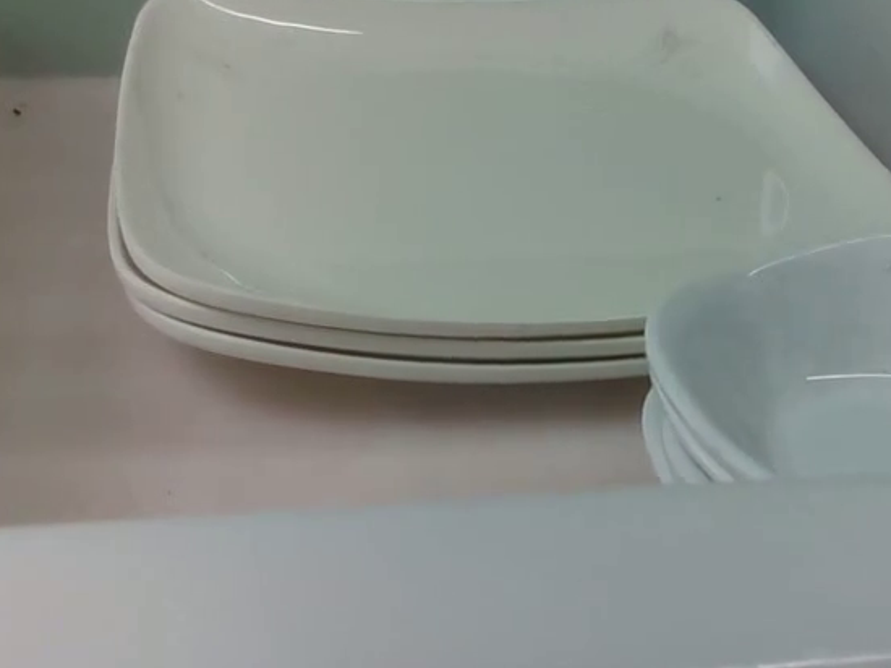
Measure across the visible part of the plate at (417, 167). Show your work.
Actual size ≈ 23.6 cm
Opposite edges: (115, 161), (880, 163)
Size in the image = √((880 − 115)² + (163 − 161)²) = 765 px
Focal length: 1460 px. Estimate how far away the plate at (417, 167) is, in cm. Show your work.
Distance = focal length × actual size ÷ size in the image = 1460 × 23.6 ÷ 765 = 45.0 cm
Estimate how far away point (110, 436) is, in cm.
38.4
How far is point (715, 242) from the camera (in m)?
0.467
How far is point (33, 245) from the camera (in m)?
0.461
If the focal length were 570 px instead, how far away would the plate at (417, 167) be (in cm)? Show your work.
Distance = focal length × actual size ÷ size in the image = 570 × 23.6 ÷ 765 = 17.6 cm
